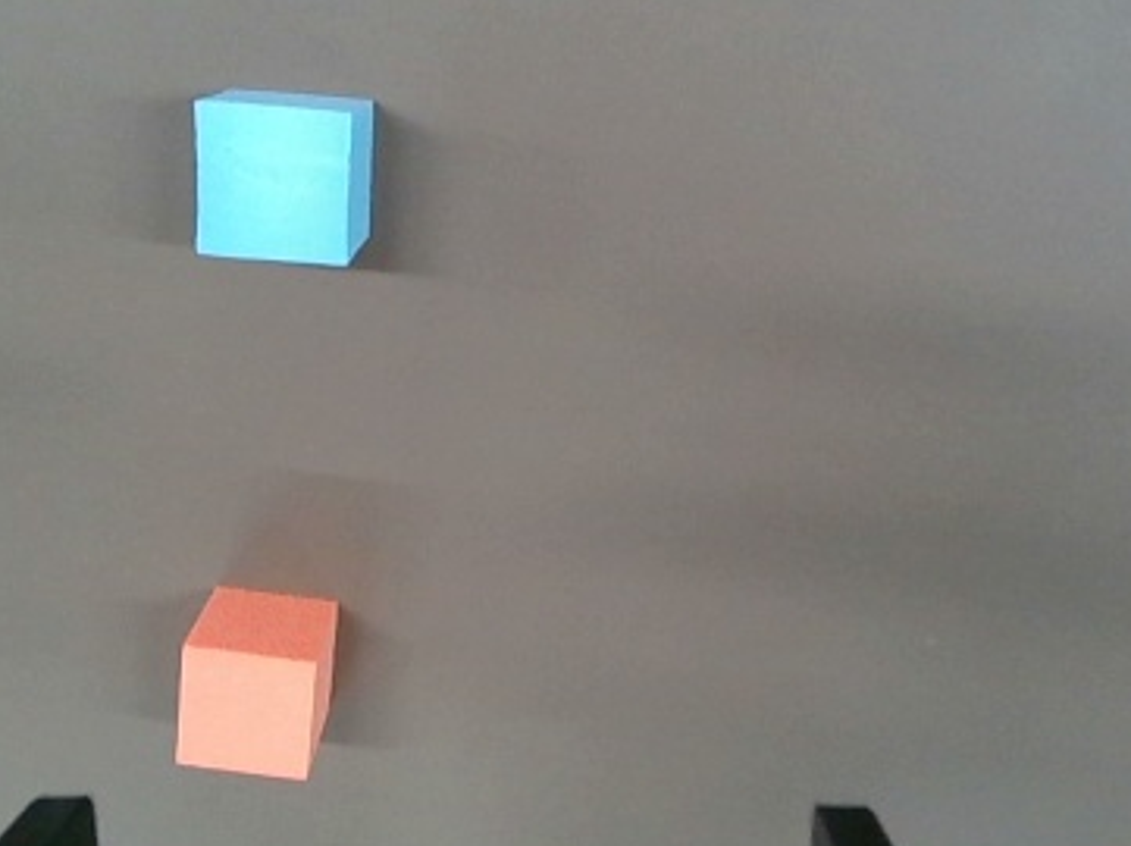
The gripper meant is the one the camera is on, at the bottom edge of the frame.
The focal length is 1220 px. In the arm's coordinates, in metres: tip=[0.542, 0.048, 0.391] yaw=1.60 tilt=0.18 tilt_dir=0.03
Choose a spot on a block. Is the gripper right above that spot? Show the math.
Block: pixel (258, 650)
Spot straight below the gripper: (513, 263)
Gap right in the picture ≈ -0.116 m
Gap up in the picture ≈ -0.165 m
Picture right, in the arm's axes = (cos(yaw), sin(yaw)) = (cos(1.60), sin(1.60)) = (-0.029, 1.000)
Picture up, in the arm's axes = (-sin(yaw), cos(yaw)) = (-1.000, -0.029)
Move = gap right × picture right + gap up × picture up = -0.116 × (-0.029, 1.000) + (-0.165) × (-1.000, -0.029) = (0.168, -0.111) m
New position = tip + move = (0.542, 0.048) + (0.168, -0.111) = (0.710, -0.063) m
Length of the move = √(0.168² + (-0.111)²) = 0.201 m
Lined up (within 0.02 m)? 0.201 ≥ 0.02, so no
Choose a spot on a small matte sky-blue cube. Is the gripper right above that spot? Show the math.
Small matte sky-blue cube: pixel (283, 158)
Spot straight below the gripper: (513, 263)
Gap right in the picture ≈ -0.086 m
Gap up in the picture ≈ 0.054 m
Picture right, in the arm's axes = (cos(yaw), sin(yaw)) = (cos(1.60), sin(1.60)) = (-0.029, 1.000)
Picture up, in the arm's axes = (-sin(yaw), cos(yaw)) = (-1.000, -0.029)
Move = gap right × picture right + gap up × picture up = -0.086 × (-0.029, 1.000) + 0.054 × (-1.000, -0.029) = (-0.052, -0.088) m
New position = tip + move = (0.542, 0.048) + (-0.052, -0.088) = (0.490, -0.040) m
Length of the move = √((-0.052)² + (-0.088)²) = 0.102 m
Lined up (within 0.02 m)? 0.102 ≥ 0.02, so no
